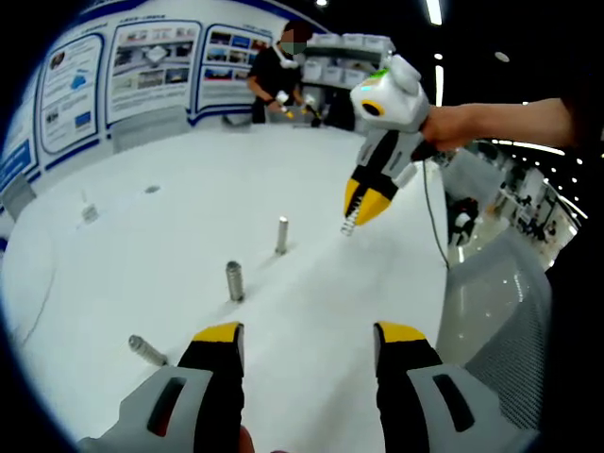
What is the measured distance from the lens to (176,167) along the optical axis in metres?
0.47

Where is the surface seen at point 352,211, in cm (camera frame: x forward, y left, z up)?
(24.6, -5.9, 2.4)

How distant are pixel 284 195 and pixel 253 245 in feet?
0.56

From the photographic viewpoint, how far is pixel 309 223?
35.8cm

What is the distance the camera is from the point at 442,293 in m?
0.27

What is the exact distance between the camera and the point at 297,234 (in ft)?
1.07

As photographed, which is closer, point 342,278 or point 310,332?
point 310,332

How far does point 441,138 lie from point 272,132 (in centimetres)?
95.7

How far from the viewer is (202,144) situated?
0.67m

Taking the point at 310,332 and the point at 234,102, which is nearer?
the point at 310,332

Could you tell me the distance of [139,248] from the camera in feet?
0.75

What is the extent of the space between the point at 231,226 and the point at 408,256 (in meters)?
0.31

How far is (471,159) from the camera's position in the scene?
0.91 metres

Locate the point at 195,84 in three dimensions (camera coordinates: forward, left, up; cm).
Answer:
(144.3, 115.1, 154.0)

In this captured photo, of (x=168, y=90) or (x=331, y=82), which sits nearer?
(x=168, y=90)

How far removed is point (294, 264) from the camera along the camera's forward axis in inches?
10.74

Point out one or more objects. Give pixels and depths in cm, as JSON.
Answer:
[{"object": "person", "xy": [277, 75], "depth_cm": 100.9}]

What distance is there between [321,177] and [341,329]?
0.43 metres
